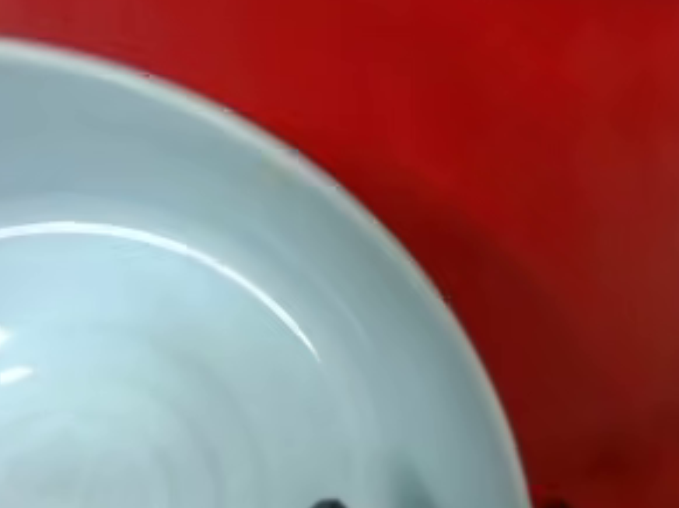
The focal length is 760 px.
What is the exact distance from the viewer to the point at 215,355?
0.389ft

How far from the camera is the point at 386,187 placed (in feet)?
0.414

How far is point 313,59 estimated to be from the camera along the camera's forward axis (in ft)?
0.412

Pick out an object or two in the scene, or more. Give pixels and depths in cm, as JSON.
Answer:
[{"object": "light blue bowl", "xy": [52, 387], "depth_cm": 11.9}]

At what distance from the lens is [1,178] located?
110mm

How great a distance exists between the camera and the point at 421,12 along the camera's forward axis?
12.6 cm

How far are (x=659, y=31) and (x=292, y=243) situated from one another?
2.95 inches

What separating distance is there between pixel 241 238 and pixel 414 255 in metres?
0.029

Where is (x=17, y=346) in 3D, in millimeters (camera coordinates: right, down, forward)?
(-47, 14, 118)

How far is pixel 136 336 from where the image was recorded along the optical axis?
11.8 centimetres

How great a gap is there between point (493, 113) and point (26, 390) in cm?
8.5

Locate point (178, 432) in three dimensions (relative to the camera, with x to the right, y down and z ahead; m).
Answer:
(-0.024, 0.027, 0.120)

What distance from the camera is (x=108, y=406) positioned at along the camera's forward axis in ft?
0.392

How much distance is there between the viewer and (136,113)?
0.105 m

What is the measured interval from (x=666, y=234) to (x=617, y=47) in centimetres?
3.4
